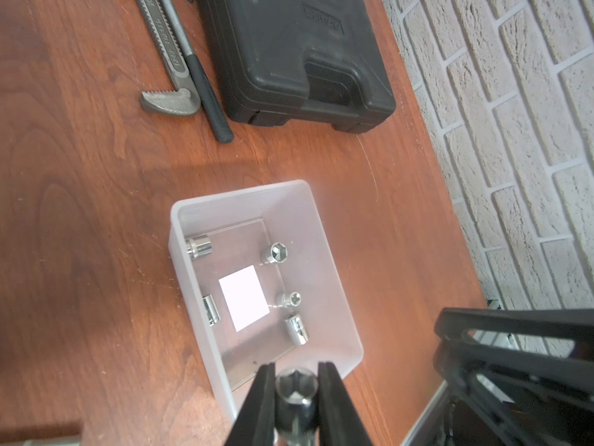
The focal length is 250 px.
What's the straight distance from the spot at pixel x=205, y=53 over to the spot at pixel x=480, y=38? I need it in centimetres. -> I get 52.9 centimetres.
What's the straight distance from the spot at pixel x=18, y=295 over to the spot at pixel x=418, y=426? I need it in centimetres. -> I get 42.3 centimetres.
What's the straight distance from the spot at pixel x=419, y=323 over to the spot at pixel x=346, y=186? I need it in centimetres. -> I get 22.5 centimetres.
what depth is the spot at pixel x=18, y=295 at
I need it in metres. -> Somewhere near 0.151 metres.
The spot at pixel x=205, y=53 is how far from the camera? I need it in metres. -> Its depth is about 0.265 metres.
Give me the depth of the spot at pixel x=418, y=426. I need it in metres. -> It's about 0.319 metres away.
